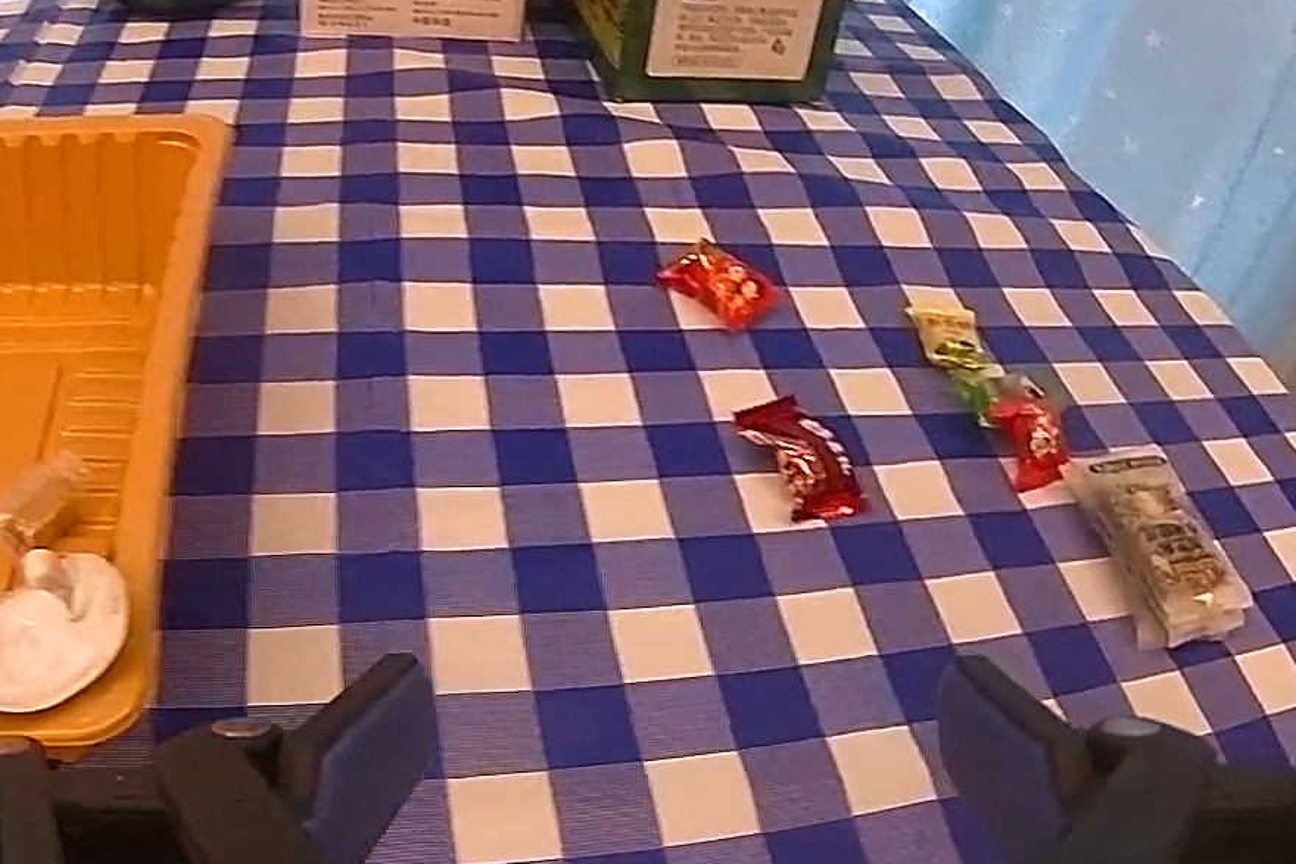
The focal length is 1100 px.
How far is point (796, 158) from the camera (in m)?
0.569
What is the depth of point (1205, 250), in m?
1.034
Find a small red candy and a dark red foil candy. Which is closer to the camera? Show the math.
Small red candy: at (706, 270), depth: about 46.4 cm
Dark red foil candy: at (812, 462), depth: about 39.0 cm
Compare the depths: 39.0 < 46.4
Answer: dark red foil candy
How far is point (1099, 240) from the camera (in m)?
0.568
